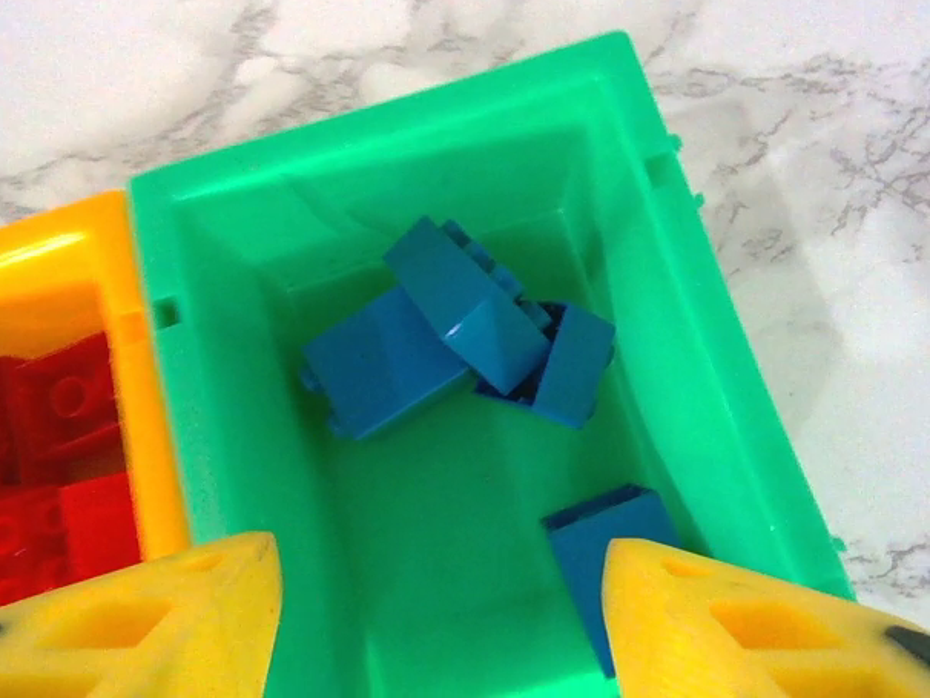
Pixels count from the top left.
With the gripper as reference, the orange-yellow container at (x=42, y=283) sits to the left.
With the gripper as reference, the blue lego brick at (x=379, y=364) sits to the left.
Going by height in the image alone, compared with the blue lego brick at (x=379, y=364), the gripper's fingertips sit lower.
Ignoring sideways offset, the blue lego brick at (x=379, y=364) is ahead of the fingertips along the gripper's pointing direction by 8.2 centimeters.
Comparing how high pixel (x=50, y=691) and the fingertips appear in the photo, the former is lower.
